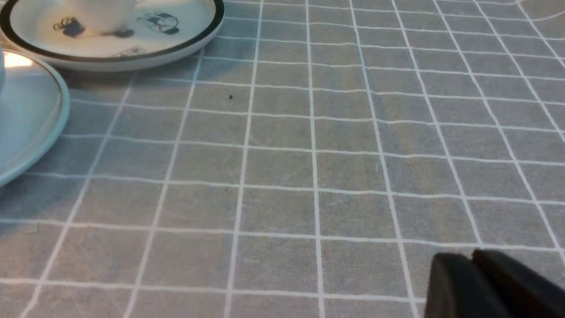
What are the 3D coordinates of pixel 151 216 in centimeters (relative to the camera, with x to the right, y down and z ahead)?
(-7.8, 3.4, 28.9)

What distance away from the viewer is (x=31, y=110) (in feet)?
1.092

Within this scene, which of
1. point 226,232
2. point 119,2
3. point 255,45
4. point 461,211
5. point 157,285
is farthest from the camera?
point 255,45

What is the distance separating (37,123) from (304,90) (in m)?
0.197

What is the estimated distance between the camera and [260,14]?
1.621ft

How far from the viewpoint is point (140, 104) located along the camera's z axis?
37.0cm

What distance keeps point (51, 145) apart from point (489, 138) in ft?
1.009

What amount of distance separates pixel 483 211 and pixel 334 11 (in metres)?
0.286

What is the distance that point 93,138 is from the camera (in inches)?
13.30

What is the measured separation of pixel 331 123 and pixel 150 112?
0.137 m

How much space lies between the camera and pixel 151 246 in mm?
273

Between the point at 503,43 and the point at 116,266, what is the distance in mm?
415

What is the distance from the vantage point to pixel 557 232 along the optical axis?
0.978 ft

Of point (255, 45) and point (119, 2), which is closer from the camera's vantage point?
point (119, 2)

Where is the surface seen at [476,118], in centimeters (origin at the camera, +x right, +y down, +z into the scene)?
(15.4, -3.2, 38.1)

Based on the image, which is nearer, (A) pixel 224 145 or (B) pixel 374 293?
(B) pixel 374 293

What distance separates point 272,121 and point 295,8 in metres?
0.197

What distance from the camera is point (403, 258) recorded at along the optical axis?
27.7cm

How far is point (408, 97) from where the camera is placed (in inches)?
15.67

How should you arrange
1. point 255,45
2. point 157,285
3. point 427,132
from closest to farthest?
point 157,285, point 427,132, point 255,45

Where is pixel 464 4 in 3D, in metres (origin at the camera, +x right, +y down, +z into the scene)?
(0.205, -0.174, 0.542)

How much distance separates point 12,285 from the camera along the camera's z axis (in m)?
0.250

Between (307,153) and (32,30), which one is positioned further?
(32,30)
